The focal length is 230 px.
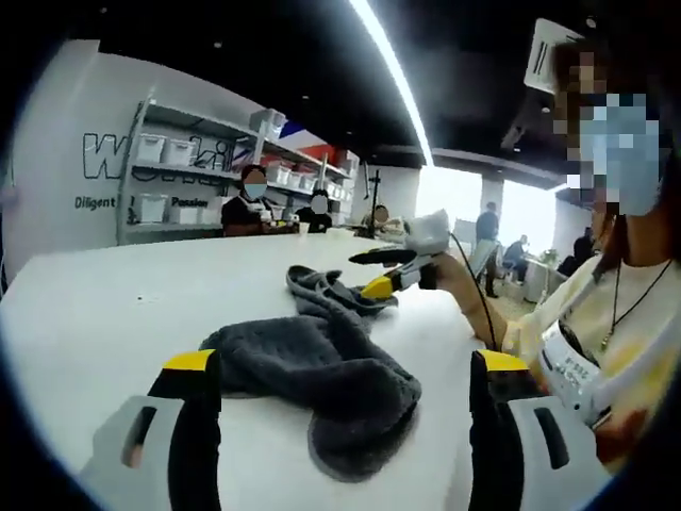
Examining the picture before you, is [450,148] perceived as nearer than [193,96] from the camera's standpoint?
No

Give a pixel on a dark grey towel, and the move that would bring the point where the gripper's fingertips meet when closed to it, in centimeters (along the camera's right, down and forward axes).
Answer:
(319,383), offset (-1.9, 6.1, 4.9)

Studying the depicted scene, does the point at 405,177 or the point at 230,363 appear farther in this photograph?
the point at 405,177

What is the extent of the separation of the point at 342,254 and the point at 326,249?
13.5cm

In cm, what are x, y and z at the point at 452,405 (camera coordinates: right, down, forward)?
(12.9, 17.9, 20.3)

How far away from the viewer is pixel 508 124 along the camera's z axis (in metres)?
2.555

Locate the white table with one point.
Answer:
(117,309)

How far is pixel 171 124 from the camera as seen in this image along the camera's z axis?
160.0 cm

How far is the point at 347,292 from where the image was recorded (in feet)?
1.471

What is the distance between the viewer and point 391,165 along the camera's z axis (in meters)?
6.233

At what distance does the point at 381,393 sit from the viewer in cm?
16.4

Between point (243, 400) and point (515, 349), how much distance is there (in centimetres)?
44.5

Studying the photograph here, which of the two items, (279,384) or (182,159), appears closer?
(279,384)

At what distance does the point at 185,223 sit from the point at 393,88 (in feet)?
10.570

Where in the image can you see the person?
[596, 319]

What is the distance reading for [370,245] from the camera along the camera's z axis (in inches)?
63.22

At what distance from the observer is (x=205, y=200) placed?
97.80 inches

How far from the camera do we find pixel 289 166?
151.92 inches

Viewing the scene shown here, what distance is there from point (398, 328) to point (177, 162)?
2.208 metres

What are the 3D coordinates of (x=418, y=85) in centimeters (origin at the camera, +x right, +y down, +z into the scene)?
(106.5, -243.3, 243.3)
